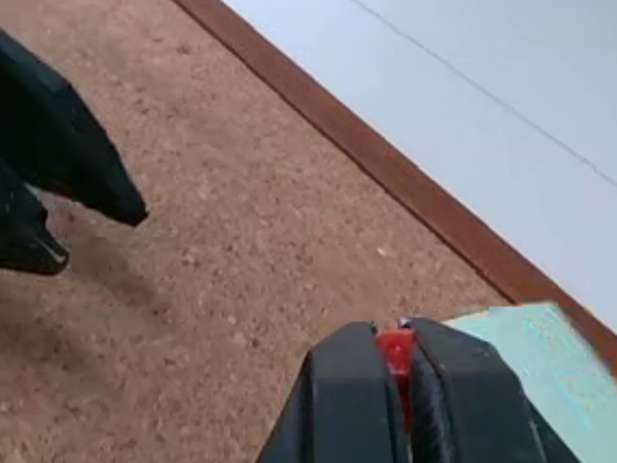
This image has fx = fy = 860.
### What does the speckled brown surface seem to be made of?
Cork

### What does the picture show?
Dark gripper fingers hold a small red object over a speckled brown board with a reddish-brown edge, with a pale green item and a white surface nearby.

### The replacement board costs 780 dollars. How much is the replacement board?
The replacement board costs 780 dollars.

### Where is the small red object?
It is between the dark gripper fingers at the bottom of the picture.

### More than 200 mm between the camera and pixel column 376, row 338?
no

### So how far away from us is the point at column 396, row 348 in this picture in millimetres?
~92 mm

